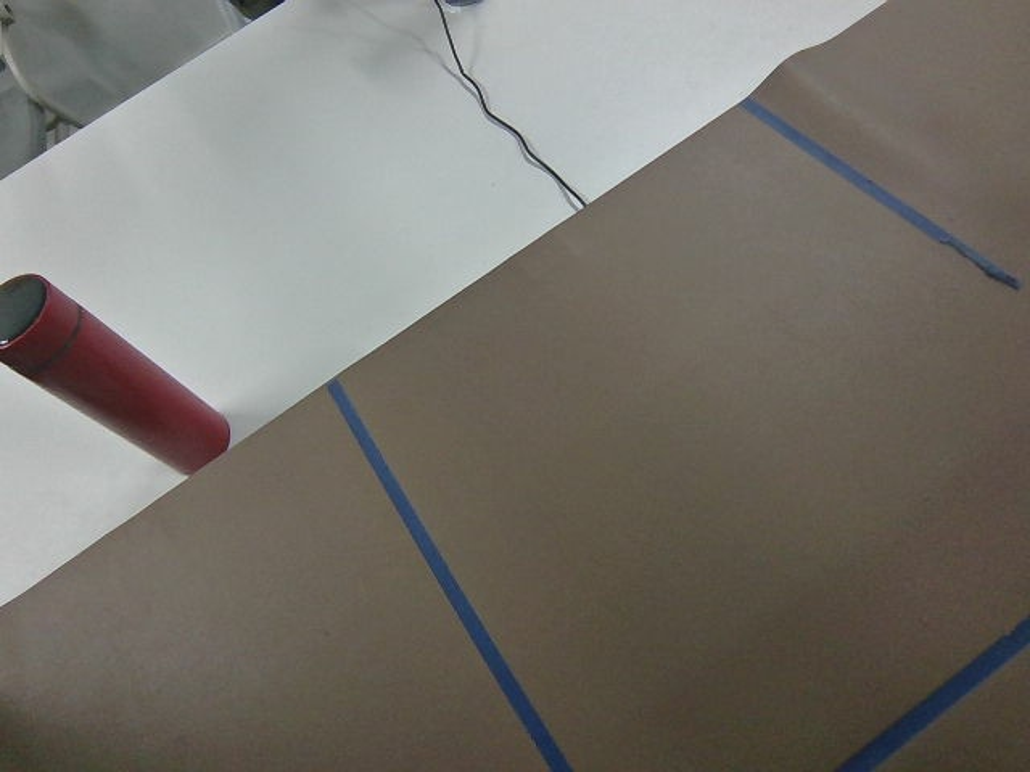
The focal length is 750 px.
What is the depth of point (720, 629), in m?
0.422
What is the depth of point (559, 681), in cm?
42.9
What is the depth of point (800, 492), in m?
0.447
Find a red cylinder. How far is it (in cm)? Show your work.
Location: (55, 341)
Endpoints: (81, 409), (129, 345)
Size in the image = sqrt((129 - 81)^2 + (409 - 345)^2) = 80 px
Real size: about 6.2 cm
Distance from the camera = focal length * real size / size in the image = 750 * 6.2 / 80 = 58.1 cm
